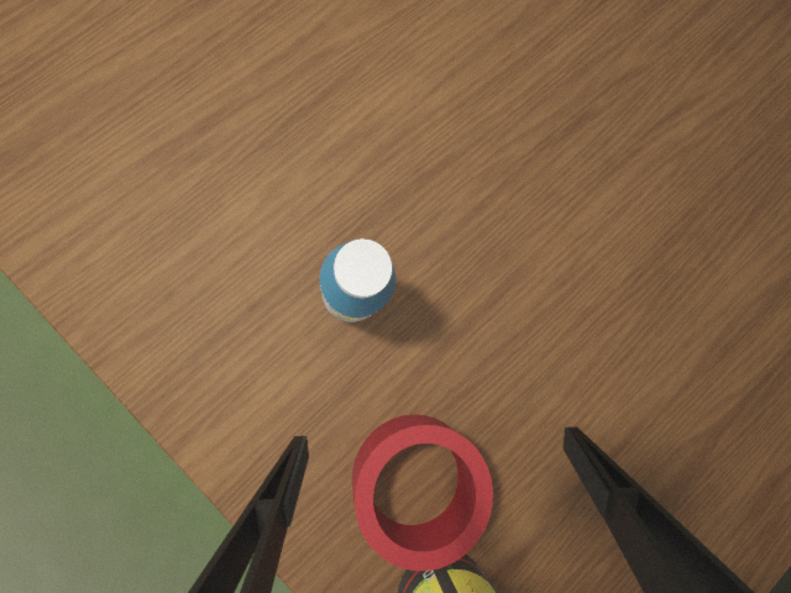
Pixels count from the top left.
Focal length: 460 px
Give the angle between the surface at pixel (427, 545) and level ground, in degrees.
89
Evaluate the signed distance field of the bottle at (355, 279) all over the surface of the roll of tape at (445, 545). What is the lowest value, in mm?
86
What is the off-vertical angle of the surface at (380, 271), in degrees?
90
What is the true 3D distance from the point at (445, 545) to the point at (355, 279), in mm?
218
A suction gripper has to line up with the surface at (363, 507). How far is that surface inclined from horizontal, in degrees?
0
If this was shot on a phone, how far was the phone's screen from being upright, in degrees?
80
